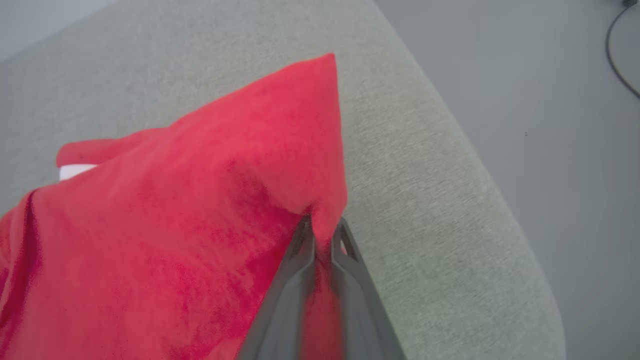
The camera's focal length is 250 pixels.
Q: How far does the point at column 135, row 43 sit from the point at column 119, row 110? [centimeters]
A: About 7.3 cm.
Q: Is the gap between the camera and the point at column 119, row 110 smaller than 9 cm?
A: No.
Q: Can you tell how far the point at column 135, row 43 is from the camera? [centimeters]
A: About 22.1 cm.
